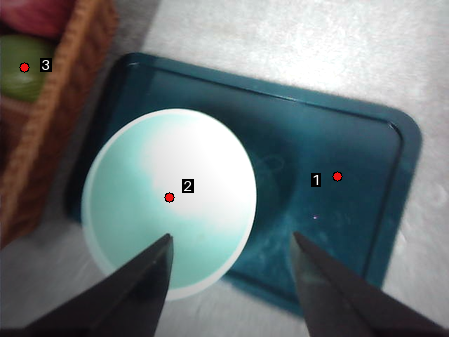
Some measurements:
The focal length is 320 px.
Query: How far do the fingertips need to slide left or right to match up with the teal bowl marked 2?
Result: 5 cm left.
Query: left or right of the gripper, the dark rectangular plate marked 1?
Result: Right.
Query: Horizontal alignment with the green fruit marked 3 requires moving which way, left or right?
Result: Left.
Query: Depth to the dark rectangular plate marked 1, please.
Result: Roughly 24 cm.
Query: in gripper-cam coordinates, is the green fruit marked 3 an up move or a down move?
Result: Up.
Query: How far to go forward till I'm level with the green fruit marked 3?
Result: Roughly 17 cm.
